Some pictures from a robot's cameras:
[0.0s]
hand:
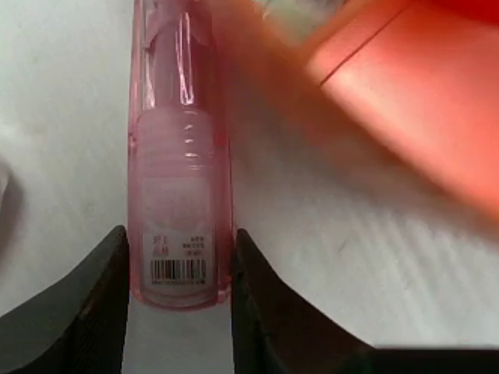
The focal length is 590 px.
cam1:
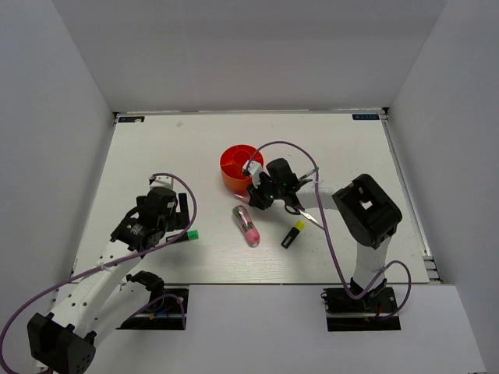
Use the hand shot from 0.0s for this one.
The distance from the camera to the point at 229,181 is 6in.
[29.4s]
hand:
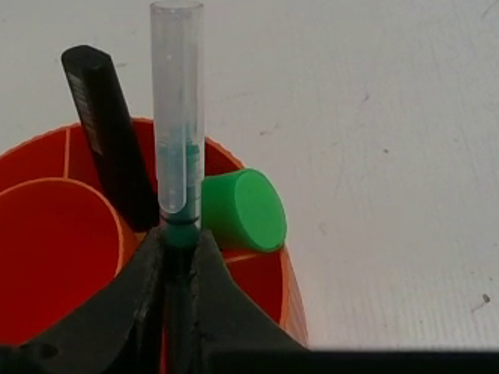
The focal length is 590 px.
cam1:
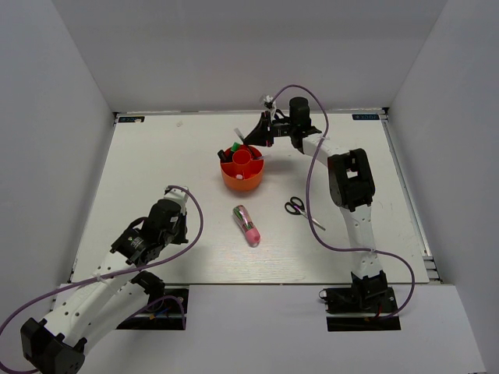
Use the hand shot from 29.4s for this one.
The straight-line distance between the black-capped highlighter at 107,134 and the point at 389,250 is 6in.
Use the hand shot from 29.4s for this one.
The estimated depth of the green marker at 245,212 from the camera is 7in.
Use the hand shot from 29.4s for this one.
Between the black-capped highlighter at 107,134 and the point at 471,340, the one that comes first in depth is the black-capped highlighter at 107,134.
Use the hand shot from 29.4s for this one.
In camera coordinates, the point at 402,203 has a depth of 11in.
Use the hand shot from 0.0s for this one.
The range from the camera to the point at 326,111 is 6in.
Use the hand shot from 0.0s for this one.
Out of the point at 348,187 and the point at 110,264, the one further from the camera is the point at 348,187.
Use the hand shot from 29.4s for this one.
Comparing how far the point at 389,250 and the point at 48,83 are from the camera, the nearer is the point at 389,250.
